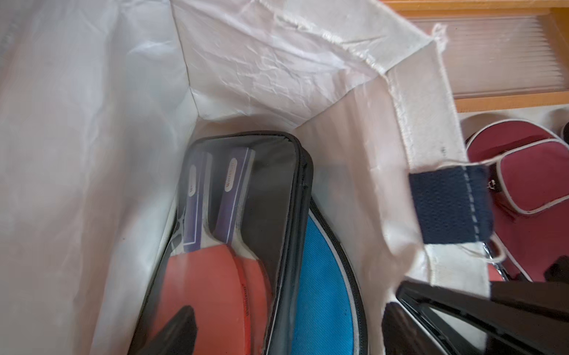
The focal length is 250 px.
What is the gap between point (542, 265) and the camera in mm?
307

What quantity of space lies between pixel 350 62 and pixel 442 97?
0.042 m

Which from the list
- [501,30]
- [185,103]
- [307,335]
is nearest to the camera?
[307,335]

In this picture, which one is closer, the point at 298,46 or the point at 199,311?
the point at 298,46

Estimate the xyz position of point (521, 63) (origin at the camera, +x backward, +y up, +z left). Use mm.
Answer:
(-418, 183, -406)

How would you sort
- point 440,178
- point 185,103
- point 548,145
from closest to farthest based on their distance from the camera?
point 440,178
point 185,103
point 548,145

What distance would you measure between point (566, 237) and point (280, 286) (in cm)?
39.6

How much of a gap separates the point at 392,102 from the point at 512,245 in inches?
12.94

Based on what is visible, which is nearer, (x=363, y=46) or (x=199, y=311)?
(x=363, y=46)

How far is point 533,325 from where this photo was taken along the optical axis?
113 millimetres

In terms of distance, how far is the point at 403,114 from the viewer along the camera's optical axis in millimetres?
115

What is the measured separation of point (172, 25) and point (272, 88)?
64 millimetres

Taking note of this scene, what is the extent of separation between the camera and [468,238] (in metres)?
0.112

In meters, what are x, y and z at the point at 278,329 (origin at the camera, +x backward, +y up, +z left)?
(-0.165, -0.095, 0.004)

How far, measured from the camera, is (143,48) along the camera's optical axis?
129mm

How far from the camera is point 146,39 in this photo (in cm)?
12.6

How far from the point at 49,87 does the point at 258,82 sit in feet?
0.340

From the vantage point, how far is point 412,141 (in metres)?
0.116

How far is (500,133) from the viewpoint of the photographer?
35.5 centimetres

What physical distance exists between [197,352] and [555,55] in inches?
26.54

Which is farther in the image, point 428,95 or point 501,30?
point 501,30

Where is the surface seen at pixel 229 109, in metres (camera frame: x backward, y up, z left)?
(-0.215, 0.055, 0.048)

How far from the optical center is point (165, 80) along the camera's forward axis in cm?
16.1
